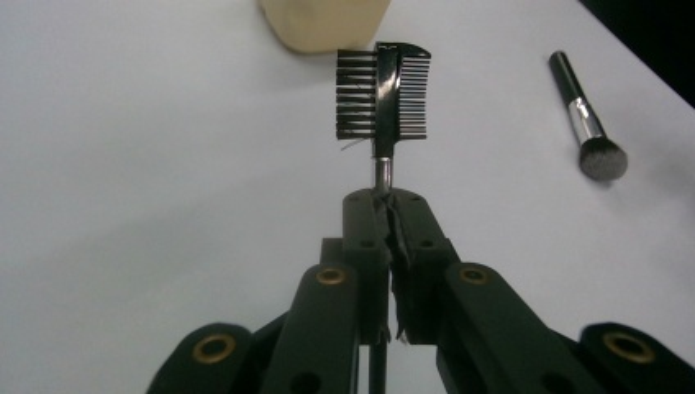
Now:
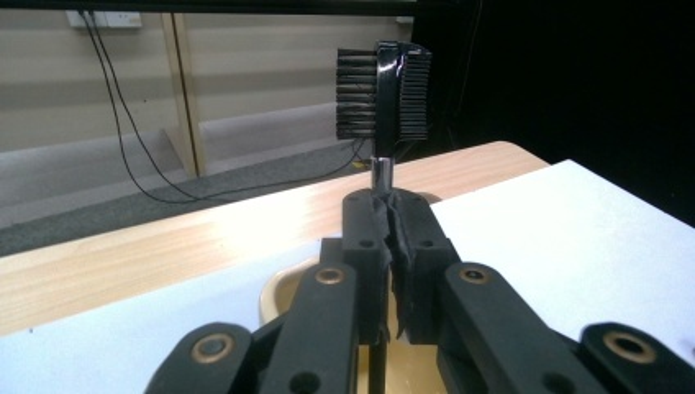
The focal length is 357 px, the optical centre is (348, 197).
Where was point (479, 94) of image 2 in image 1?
out of view
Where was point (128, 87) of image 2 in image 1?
out of view
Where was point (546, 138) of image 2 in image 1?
out of view
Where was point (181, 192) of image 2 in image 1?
out of view
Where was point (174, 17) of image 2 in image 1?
out of view
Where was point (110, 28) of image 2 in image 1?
out of view
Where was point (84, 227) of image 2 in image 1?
out of view
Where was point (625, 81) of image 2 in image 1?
out of view
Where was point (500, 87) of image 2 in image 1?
out of view
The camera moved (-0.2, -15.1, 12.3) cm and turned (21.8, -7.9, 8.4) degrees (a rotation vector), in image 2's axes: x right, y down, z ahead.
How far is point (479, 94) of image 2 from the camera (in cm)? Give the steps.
Match in image 1: out of view, so can't triangulate
Depth ≈ 127.3 cm
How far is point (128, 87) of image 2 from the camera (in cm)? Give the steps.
Match in image 1: out of view, so can't triangulate
Depth ≈ 111.4 cm
